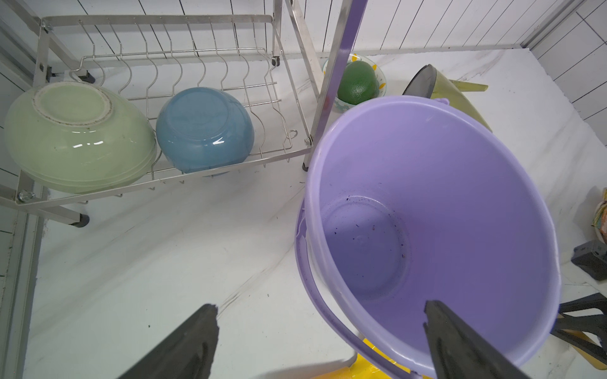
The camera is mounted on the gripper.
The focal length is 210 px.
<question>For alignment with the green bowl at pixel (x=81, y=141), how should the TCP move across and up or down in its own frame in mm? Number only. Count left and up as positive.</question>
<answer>210, 38</answer>
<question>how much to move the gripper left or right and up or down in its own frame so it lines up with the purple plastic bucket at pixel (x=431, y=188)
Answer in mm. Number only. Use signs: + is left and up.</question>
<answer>-143, -29</answer>
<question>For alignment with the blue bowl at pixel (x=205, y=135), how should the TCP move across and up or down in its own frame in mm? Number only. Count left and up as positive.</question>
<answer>122, 32</answer>
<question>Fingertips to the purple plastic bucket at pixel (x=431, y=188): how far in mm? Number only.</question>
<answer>227</answer>
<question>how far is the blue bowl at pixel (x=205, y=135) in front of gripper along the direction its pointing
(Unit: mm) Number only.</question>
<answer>179</answer>
